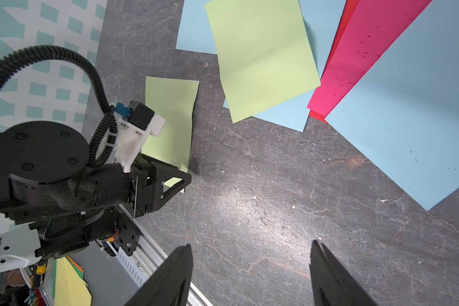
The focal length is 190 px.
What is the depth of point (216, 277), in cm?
34.7
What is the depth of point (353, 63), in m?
0.24
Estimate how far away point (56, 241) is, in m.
0.35
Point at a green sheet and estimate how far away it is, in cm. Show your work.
Position in the image: (269, 72)
Endpoints: (218, 60), (307, 36)
Span in the image = √((307 - 218)² + (60 - 36)²) = 92 px
Actual span ≈ 15.1 cm
Distance from the camera = focal length · actual span / span in the image = 190 · 15.1 / 92 = 31.2 cm
